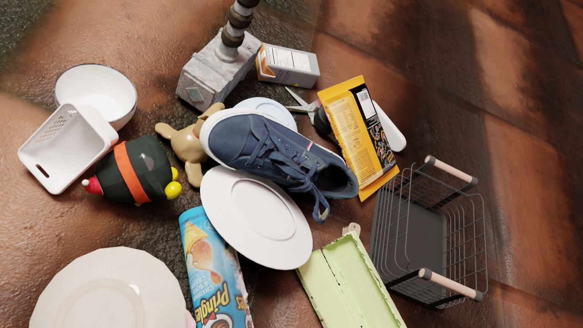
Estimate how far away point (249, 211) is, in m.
0.648
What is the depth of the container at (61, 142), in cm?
58.0
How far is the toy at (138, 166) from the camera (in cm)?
60.9
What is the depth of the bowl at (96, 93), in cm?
65.5
